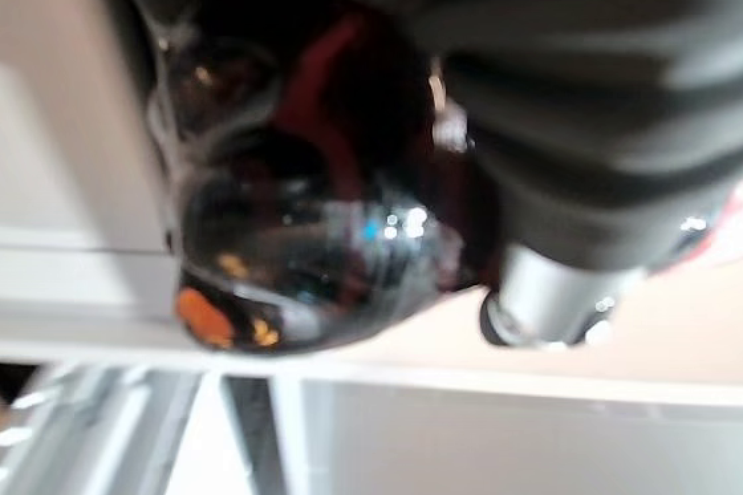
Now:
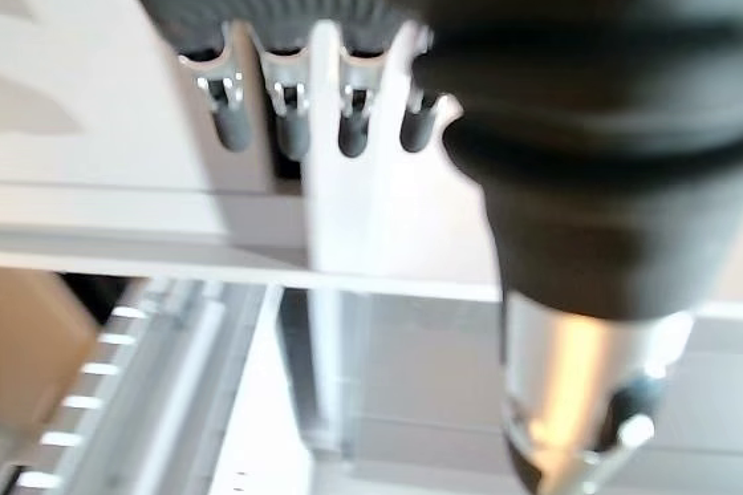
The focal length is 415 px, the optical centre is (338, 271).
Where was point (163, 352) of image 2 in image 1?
[60, 457]
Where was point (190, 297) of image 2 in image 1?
[105, 385]
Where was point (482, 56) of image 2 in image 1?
on the gripper
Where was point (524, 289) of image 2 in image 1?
on the gripper
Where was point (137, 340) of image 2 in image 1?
[29, 440]
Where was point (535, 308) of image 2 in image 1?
on the gripper
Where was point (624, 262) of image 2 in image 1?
on the gripper
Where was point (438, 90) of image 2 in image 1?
on the gripper
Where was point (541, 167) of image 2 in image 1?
on the gripper
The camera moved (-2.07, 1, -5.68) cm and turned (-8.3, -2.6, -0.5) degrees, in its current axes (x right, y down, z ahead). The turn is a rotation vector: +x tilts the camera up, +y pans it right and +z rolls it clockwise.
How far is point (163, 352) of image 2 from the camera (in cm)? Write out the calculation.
In image 1: (60, 457)
Lens distortion: small
Without the rotation = (60, 457) rotated by (8.3, 2.6, 0.5) degrees = (98, 383)
Disparity in x = 98 − 163 = -65 px
Pixels from centre = 98 − 338 = -240 px
Depth = (focal length × move right − pixels from centre × move ahead) ÷ disparity = (415 × (-2.07) − (-240) × (-5.68)) ÷ (-65) = (-859.05 − 1363.2) ÷ (-65) = -2222.25 ÷ (-65) = 34.2 cm
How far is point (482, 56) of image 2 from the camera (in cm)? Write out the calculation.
In image 1: it moves with the camera, so can't triangulate
Estimated depth ≈ 5.3 cm
